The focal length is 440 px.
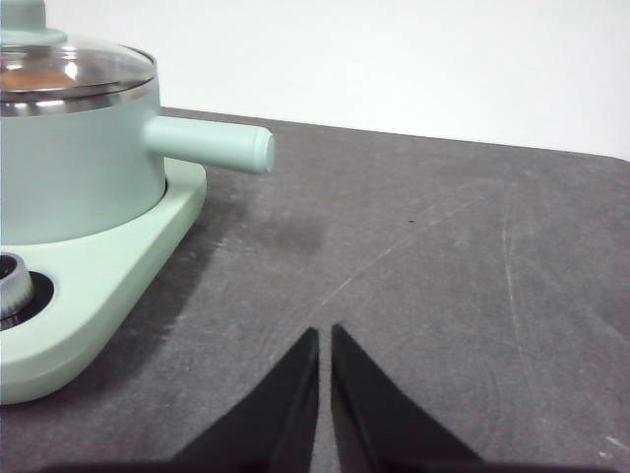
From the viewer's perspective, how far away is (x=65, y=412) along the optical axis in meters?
0.240

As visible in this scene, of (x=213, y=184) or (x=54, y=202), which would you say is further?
(x=213, y=184)

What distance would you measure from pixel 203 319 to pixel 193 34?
1.727ft

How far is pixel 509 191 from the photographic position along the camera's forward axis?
0.551m

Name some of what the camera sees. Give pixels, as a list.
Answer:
- potato [44,78]

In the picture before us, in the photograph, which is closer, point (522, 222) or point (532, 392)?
point (532, 392)

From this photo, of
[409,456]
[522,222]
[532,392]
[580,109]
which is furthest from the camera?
[580,109]

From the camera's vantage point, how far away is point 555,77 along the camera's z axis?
65.0 centimetres

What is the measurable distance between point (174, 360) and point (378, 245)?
211mm

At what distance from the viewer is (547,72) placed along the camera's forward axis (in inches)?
25.51

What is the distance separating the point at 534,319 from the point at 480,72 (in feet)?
1.461

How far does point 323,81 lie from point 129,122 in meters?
0.460

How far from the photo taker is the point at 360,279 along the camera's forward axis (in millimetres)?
368

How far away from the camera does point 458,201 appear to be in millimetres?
516

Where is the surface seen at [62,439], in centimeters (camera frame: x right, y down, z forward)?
(-13.2, 10.4, 22.6)

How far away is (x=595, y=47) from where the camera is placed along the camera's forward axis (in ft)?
2.049

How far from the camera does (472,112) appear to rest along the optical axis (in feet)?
2.251

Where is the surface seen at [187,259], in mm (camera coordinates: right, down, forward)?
(-113, 20, 369)
